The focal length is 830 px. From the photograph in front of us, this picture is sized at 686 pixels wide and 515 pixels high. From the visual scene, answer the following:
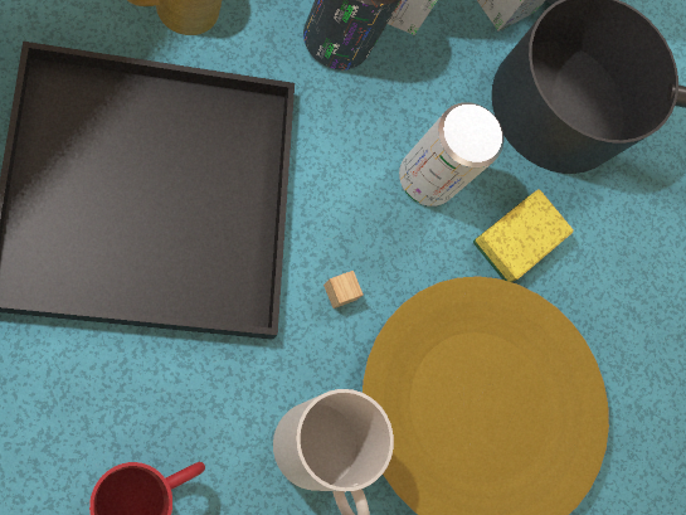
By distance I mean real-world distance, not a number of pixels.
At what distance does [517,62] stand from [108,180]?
17.37 inches

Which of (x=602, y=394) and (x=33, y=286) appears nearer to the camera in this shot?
(x=33, y=286)

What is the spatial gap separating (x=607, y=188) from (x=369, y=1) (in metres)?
0.362

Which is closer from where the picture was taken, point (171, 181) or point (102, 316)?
point (102, 316)

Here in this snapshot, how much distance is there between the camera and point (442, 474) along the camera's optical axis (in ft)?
2.686

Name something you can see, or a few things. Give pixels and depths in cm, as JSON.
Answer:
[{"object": "sponge", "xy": [522, 237], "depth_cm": 88.6}, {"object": "pot", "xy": [603, 87], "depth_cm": 99.1}]

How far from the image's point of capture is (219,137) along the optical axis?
0.853 metres

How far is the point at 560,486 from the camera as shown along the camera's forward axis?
2.745ft

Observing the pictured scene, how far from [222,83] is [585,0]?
39.9 cm

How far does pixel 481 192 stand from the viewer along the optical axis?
0.918 metres

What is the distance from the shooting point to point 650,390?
907 mm

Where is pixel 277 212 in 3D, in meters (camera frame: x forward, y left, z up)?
(0.840, 0.066, 0.046)

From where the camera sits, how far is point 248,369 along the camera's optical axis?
0.802 meters

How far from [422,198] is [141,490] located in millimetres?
403

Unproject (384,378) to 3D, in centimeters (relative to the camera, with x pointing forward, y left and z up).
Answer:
(81.9, -4.0, -11.8)

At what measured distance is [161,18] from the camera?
86.8 centimetres

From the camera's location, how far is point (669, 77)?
91.5 centimetres
